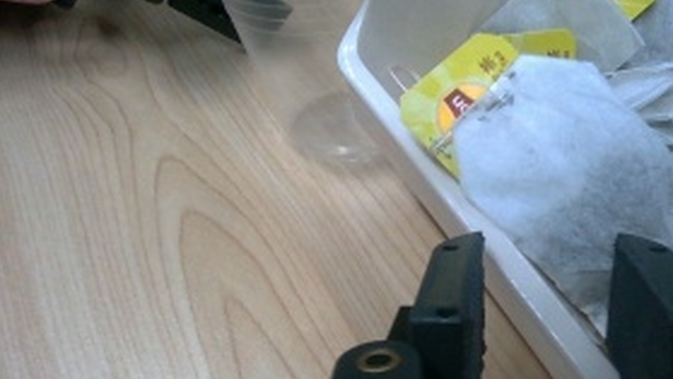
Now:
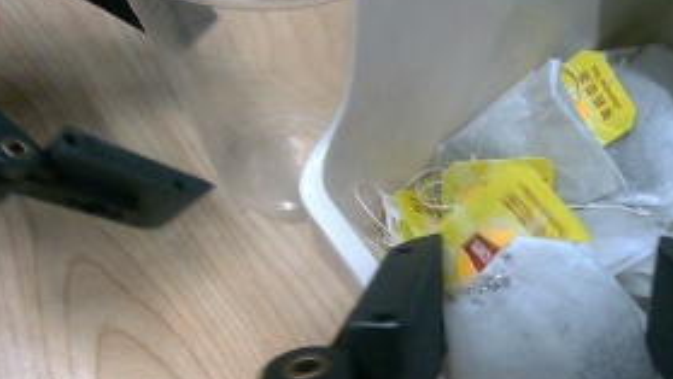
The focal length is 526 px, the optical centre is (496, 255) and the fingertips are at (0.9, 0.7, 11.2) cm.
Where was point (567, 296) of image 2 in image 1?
[571, 112]
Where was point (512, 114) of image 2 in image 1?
out of view
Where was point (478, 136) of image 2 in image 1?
[505, 19]
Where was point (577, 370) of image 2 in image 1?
[580, 183]
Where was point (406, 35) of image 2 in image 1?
out of view
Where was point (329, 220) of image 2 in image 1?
[365, 83]
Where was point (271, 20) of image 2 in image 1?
out of view
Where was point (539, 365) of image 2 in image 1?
[542, 178]
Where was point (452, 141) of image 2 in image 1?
[482, 28]
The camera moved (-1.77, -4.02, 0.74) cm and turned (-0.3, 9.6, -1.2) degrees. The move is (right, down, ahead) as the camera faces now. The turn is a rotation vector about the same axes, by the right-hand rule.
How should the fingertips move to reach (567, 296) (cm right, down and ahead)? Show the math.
In image 1: (571, 112)
Lens distortion: small
With the camera's turn undone = (571, 112) rotated by (0.3, -9.6, 1.2) degrees = (485, 111)
Shift in y = 111 − 296 = -185 px
Pixels from centre = 111 − 255 = -144 px
Depth = (focal length × move down − pixels from centre × move ahead) ÷ shift = (526 × (-4.02) − (-144) × 0.74) ÷ (-185) = (-2114.52 − (-106.56)) ÷ (-185) = -2007.96 ÷ (-185) = 10.9 cm
Right of the camera = (x − centre x) × depth ÷ focal length = (567 − 496) × 10.9 ÷ 526 = 1.5 cm
Down from the camera = (y − centre y) × depth ÷ focal length = (296 − 255) × 10.9 ÷ 526 = 0.8 cm
From the fingertips = (right, down, depth) − fingertips = (1.5, 0.8, 10.9) − (0.9, 0.7, 11.2) = (0.6, 0.1, -0.3) cm
Between the fingers? yes
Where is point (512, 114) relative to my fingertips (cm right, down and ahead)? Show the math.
In image 1: out of view, so can't triangulate
Depth by eye ≈ 15.2 cm
Right of the camera = (x − centre x) × depth ÷ focal length = (512 − 496) × 15.2 ÷ 526 = 0.5 cm
Down from the camera = (y − centre y) × depth ÷ focal length = (114 − 255) × 15.2 ÷ 526 = -4.1 cm
From the fingertips = (right, down, depth) − fingertips = (0.5, -4.1, 15.2) − (0.9, 0.7, 11.2) = (-0.4, -4.8, 4.0) cm
Between the fingers? no
